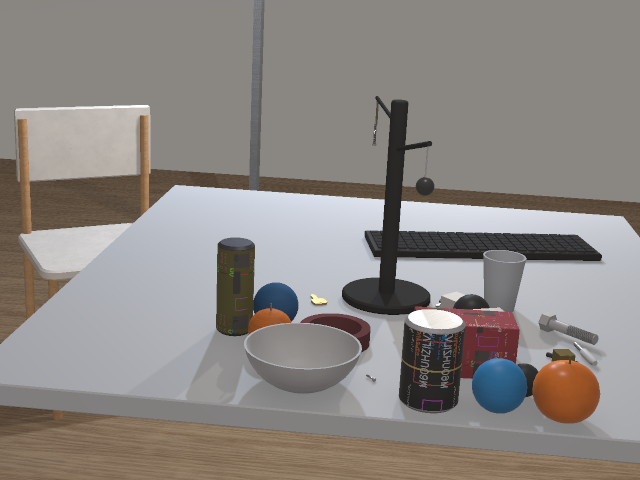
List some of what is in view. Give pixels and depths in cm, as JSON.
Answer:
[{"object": "bowl", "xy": [302, 353], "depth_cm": 126.9}, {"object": "can", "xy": [235, 285], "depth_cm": 133.2}]

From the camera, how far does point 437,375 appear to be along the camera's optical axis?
3.728 feet

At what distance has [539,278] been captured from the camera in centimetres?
167.6

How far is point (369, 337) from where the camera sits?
1341mm

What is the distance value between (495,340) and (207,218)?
0.865 meters

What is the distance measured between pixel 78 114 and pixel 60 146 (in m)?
0.114

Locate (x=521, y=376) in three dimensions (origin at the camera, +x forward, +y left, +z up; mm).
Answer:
(1142, -242, -164)

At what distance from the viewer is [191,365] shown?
49.44 inches

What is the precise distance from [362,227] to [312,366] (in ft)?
2.350

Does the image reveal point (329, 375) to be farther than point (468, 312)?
No

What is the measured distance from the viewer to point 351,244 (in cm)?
182.1

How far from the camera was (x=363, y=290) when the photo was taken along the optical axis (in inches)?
60.23

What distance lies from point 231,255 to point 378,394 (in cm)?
28.9

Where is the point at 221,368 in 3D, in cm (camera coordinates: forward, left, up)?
(125.1, 13.0, -16.9)

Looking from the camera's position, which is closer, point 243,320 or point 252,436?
point 243,320

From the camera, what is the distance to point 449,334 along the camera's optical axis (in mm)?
1124

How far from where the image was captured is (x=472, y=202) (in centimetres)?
555.1

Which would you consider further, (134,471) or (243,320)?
(134,471)
